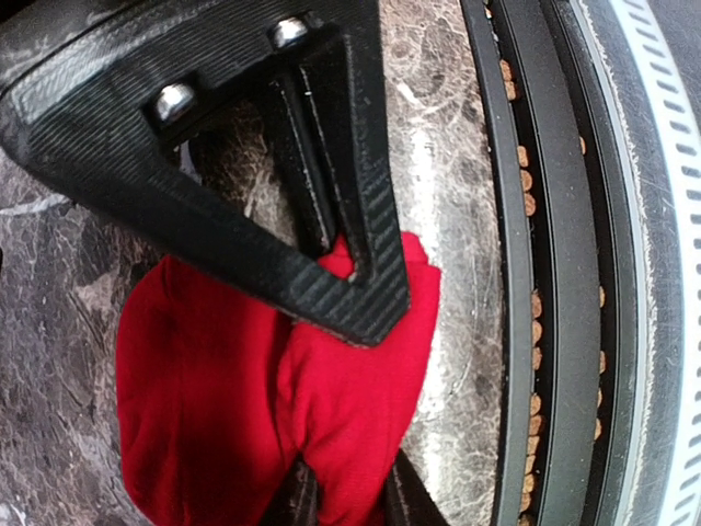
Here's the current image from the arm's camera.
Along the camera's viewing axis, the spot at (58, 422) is 95 mm out.
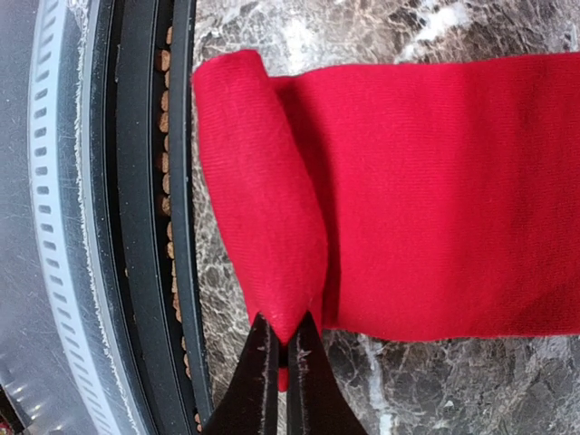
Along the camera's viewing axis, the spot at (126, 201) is 119 mm out.
